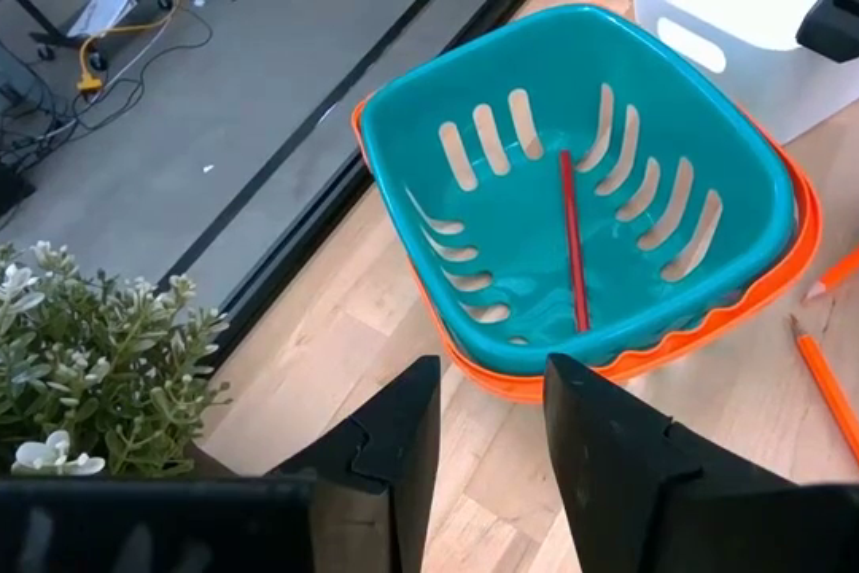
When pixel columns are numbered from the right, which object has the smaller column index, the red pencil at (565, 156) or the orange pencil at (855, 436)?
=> the orange pencil
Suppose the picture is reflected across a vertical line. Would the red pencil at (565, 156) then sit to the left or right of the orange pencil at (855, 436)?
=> right
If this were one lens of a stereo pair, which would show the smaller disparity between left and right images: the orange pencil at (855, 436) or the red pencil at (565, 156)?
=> the red pencil
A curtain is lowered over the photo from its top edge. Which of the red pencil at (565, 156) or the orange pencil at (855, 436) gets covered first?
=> the red pencil
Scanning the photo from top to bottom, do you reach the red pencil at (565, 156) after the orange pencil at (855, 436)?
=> no
